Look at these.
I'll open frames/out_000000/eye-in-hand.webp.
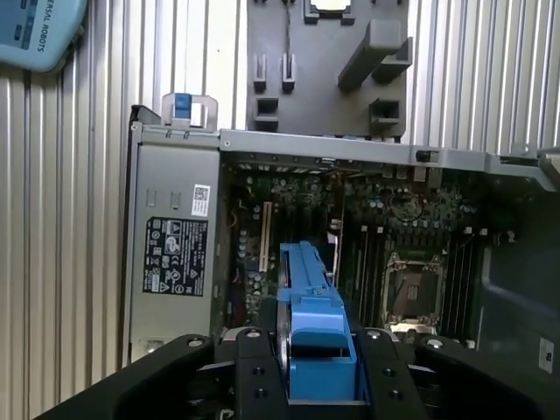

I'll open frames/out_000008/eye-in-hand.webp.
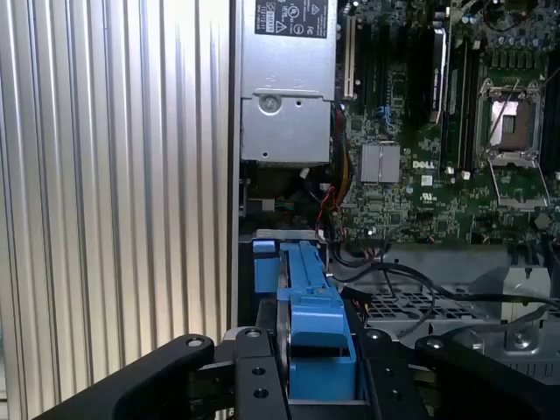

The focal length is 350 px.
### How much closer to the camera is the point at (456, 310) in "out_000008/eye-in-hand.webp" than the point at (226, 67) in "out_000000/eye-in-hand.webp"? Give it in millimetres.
82mm

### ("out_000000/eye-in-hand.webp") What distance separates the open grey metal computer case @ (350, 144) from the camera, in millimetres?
284mm

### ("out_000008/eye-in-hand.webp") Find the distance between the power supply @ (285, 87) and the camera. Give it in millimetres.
240mm

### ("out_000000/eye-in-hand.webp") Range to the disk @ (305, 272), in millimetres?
168mm

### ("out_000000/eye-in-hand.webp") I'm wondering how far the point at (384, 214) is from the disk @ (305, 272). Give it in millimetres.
297mm

